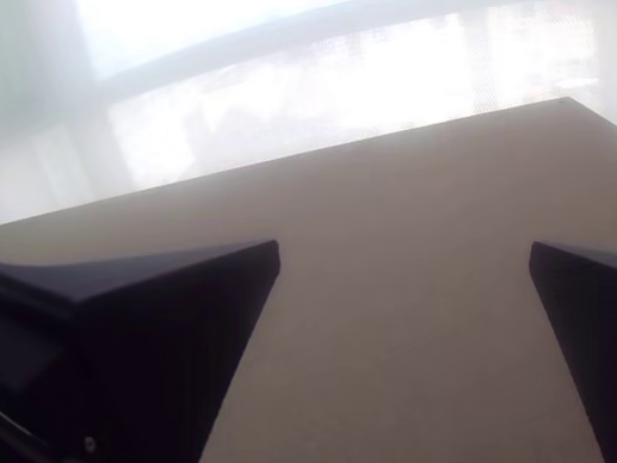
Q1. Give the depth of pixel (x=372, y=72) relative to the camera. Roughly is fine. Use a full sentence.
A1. Pixel (x=372, y=72) sits 70 centimetres from the camera.

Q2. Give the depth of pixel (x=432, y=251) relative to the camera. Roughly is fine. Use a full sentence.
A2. Pixel (x=432, y=251) sits 31 centimetres from the camera.

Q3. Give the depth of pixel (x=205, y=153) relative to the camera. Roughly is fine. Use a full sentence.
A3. Pixel (x=205, y=153) sits 85 centimetres from the camera.

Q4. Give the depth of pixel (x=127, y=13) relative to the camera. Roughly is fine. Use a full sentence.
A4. Pixel (x=127, y=13) sits 70 centimetres from the camera.

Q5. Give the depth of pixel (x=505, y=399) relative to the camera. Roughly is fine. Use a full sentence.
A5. Pixel (x=505, y=399) sits 18 centimetres from the camera.

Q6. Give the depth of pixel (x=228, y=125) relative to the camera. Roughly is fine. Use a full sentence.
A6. Pixel (x=228, y=125) sits 80 centimetres from the camera.

